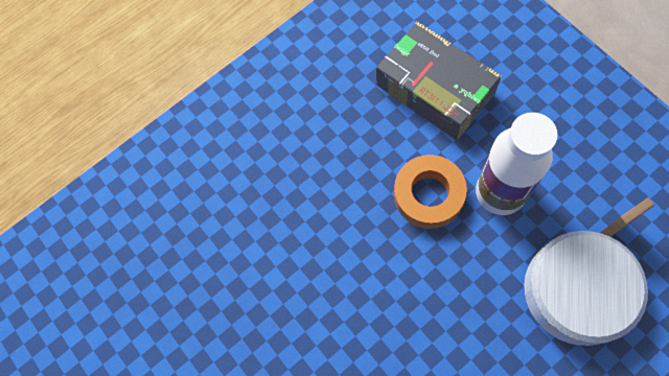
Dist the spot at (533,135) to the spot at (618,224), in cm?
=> 12 centimetres
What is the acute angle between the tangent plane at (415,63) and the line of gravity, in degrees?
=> 90°
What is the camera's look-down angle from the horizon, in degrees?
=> 71°
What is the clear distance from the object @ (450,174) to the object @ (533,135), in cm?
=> 1 centimetre
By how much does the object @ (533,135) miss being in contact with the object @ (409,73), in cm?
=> 4 centimetres
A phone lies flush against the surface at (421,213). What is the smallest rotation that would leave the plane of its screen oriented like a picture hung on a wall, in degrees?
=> 90°
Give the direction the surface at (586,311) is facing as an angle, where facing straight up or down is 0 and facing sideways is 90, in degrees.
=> 0°
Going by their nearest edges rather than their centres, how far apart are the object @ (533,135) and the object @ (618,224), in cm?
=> 6 centimetres
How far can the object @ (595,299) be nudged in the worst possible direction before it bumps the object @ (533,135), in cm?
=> 4 centimetres
